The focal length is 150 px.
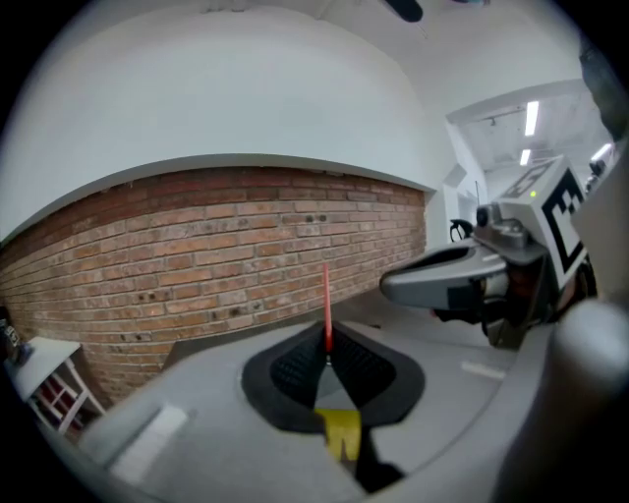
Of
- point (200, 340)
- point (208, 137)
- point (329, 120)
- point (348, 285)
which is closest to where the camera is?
point (208, 137)

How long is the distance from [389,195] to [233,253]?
37.45 inches

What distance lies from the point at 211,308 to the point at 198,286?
10.5 centimetres

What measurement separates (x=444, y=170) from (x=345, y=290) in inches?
47.65

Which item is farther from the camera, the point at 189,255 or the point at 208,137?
the point at 189,255

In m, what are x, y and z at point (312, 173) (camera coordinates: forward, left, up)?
(0.645, 0.034, 0.351)

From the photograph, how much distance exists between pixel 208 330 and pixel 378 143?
3.865ft

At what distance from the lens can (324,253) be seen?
2.303 ft

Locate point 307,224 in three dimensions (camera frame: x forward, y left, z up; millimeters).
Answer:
(654, 55, 108)

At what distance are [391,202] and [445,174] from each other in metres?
0.593

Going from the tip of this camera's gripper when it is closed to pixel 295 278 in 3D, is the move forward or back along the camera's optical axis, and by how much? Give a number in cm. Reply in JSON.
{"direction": "forward", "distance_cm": 53.3}

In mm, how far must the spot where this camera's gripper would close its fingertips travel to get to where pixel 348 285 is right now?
699

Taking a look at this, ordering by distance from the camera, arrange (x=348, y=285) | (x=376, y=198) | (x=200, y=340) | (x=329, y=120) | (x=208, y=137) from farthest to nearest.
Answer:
(x=376, y=198), (x=348, y=285), (x=329, y=120), (x=200, y=340), (x=208, y=137)

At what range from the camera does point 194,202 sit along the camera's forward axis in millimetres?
443

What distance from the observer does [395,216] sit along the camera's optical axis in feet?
3.053

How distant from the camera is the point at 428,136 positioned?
90.3 cm

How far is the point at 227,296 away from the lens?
51.7 centimetres

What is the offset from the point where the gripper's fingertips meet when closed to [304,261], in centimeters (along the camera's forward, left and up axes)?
(54.7, 7.6, -0.6)

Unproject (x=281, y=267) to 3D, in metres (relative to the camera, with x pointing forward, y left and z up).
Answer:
(0.613, 0.160, -0.081)

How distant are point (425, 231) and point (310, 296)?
1142 millimetres

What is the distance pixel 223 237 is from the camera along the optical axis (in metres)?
0.504

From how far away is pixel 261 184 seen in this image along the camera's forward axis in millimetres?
553

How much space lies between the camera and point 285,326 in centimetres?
56.2

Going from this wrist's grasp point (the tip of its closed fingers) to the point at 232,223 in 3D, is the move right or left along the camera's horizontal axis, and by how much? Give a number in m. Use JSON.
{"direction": "left", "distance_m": 0.341}

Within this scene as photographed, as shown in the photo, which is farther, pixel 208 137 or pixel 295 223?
pixel 295 223

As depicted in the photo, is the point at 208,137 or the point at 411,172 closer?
the point at 208,137

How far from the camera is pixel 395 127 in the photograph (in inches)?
27.75
